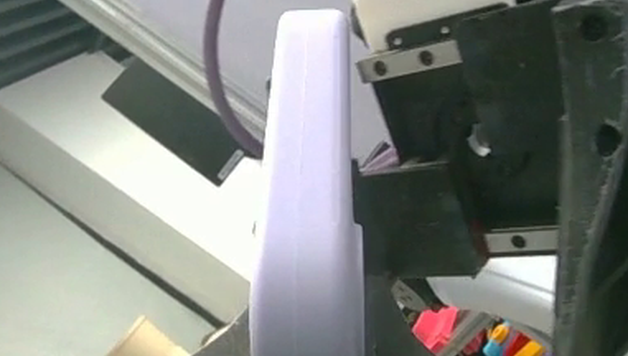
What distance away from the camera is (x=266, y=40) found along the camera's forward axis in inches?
31.70

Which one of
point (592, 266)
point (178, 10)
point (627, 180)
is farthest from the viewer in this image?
point (178, 10)

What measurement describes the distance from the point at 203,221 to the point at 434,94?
316.9cm

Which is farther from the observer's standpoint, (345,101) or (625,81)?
(625,81)

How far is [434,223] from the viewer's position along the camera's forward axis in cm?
27.7

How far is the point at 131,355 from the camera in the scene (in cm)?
302.9

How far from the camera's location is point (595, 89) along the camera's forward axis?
204 mm

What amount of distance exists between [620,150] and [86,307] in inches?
128.34

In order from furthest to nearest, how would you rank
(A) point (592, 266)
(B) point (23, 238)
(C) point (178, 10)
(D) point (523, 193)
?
1. (B) point (23, 238)
2. (C) point (178, 10)
3. (D) point (523, 193)
4. (A) point (592, 266)

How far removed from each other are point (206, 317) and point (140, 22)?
8.942 ft

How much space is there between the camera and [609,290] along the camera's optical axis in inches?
7.89

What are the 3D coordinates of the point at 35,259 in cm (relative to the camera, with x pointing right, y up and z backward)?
(-124.2, -36.8, -326.6)

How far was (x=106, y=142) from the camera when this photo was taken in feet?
11.416

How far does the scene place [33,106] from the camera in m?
3.484

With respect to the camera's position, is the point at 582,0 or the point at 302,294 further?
the point at 582,0

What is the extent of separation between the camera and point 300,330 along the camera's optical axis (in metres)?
0.087

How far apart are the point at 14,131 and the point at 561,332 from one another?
3583 mm

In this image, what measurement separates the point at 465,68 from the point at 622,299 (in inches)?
3.59

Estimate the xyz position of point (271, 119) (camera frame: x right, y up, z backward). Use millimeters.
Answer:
(-6, 8, -105)

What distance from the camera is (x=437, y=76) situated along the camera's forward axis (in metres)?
0.264

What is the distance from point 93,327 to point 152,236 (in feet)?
1.595

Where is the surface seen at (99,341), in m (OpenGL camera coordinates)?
(-0.921, -0.710, -3.125)

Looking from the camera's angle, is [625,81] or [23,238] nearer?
[625,81]
